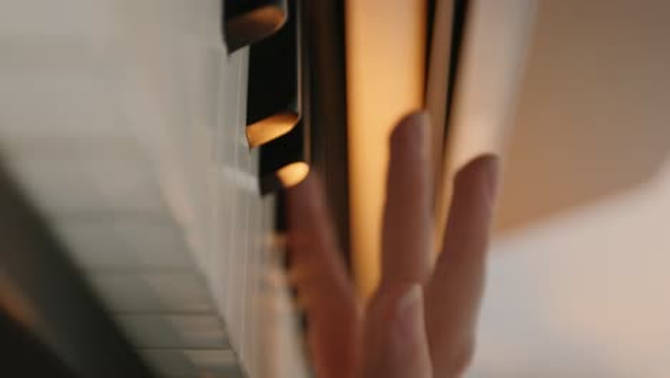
1. width check, the black piano key near (x=284, y=161) vs 21 mm: is it wider
no
2. Tell me the distance from the viewpoint to the black piano key near (x=284, y=161). Measure in millimetres.
207 mm
